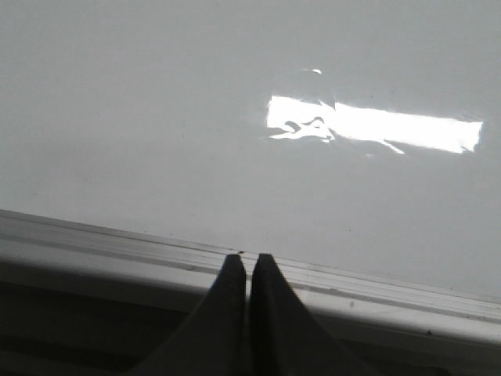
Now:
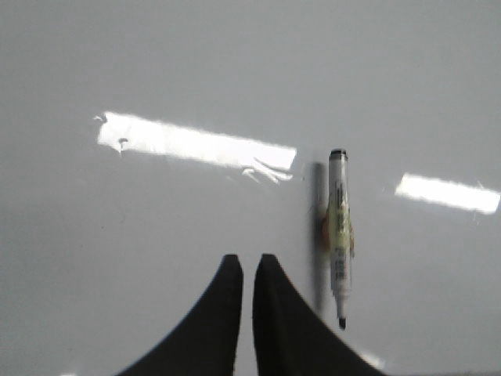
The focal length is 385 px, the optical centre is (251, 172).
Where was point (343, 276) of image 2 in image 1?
out of view
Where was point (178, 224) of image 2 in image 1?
[463, 86]
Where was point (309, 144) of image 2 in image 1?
out of view
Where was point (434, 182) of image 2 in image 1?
out of view
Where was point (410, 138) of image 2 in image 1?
out of view
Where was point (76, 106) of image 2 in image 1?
out of view
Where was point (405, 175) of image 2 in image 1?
out of view
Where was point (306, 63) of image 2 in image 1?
out of view
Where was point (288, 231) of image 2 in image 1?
out of view
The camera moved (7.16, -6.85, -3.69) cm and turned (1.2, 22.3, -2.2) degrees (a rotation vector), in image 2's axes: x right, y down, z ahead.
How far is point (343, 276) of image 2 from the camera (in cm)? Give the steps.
In image 1: out of view, so can't triangulate
Depth ≈ 27.9 cm
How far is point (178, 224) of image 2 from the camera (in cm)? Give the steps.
In image 1: (463, 86)
Lens distortion: small
Corrected for the turn = (463, 86) rotated by (-1.2, -22.3, 2.2) degrees = (297, 109)
Shift in x = 297 − 178 = 119 px
Pixels from centre = 297 − 251 = 46 px
Depth = (focal length × move right − pixels from centre × move ahead) / shift = (385 × 7.16 − 46 × (-3.69)) / 119 = (2756.6 − (-169.74)) / 119 = 2926.34 / 119 = 24.6 cm
